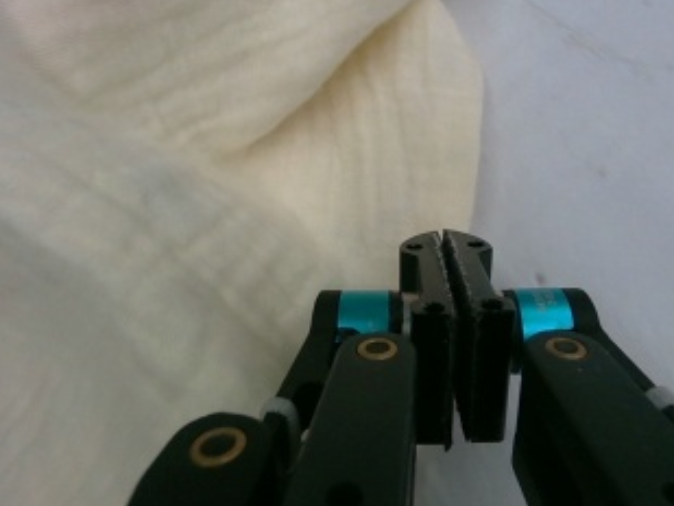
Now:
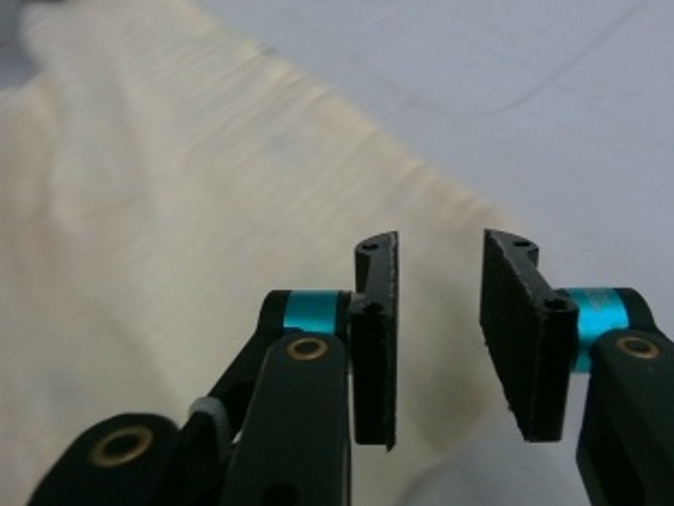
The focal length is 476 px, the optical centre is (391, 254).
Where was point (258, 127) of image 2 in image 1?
[363, 62]
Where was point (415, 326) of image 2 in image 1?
hidden
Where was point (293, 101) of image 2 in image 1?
[407, 34]
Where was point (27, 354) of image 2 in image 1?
[75, 317]
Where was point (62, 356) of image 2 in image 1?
[119, 325]
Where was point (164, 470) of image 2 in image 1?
on the gripper
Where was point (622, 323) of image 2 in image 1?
on the gripper
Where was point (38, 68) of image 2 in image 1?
out of view
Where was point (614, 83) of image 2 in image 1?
out of view
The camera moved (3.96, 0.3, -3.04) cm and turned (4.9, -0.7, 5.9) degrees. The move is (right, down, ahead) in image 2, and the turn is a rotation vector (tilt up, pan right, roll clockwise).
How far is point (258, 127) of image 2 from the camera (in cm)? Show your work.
In image 1: (363, 62)
Lens distortion: small
Corrected for the turn = (363, 62) rotated by (-4.9, 0.7, -5.9) degrees = (353, 111)
Parallax in x = 353 - 258 = 95 px
Pixels from centre = 353 - 391 = -38 px
Depth = (focal length × move right - pixels from centre × move ahead) / parallax = (476 × 3.96 - (-38) × (-3.04)) / 95 = (1884.96 - 115.52) / 95 = 1769.44 / 95 = 18.6 cm
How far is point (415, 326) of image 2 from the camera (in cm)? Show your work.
In image 1: hidden, so can't triangulate
Depth ≈ 13.6 cm
